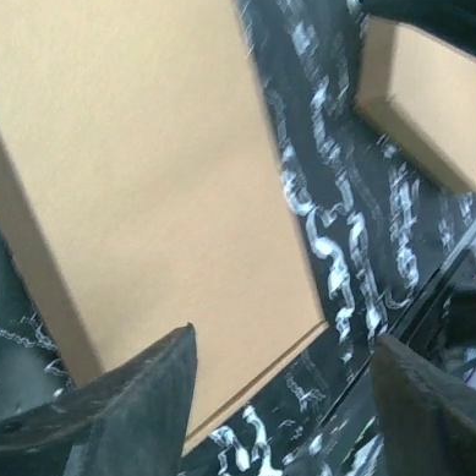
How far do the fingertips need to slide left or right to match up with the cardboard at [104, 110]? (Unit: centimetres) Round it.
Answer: I'd say 7 cm to the left.
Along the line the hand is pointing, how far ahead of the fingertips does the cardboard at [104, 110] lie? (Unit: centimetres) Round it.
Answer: 8 cm.
